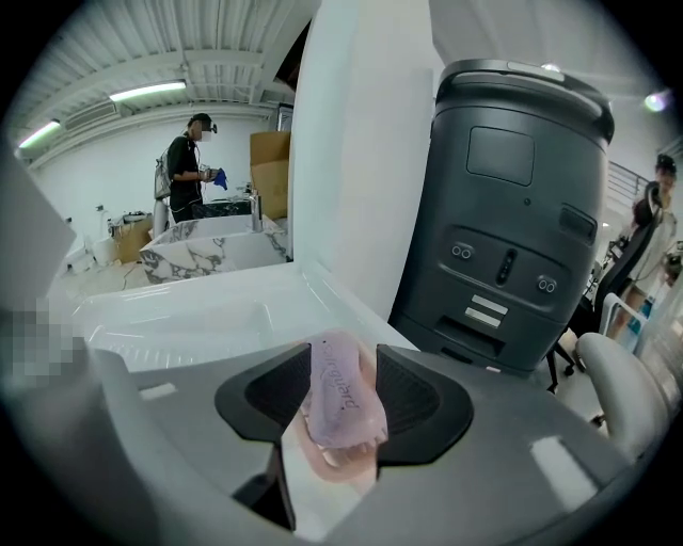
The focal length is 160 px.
camera depth of the point at 367,134 (centimeters): 23.5
camera depth of the point at 363,304 (centimeters): 19.8
front-most of the point at 365,314, the point at 381,159: point at 365,314
the point at 401,286 camera range (centimeters): 49.0
depth reading for the point at 342,254 (centimeters): 31.1
the point at 407,228 depth (from camera) (centimeters): 37.7
